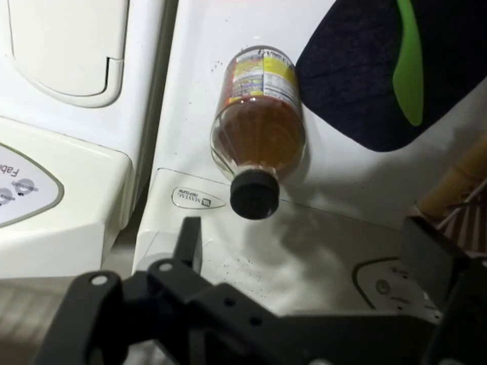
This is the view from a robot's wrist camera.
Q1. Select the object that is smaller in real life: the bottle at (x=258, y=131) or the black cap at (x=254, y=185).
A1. The black cap

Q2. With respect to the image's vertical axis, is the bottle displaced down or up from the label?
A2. Up

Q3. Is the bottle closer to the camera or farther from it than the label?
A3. Closer

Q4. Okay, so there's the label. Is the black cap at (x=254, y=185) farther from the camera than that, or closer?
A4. Closer

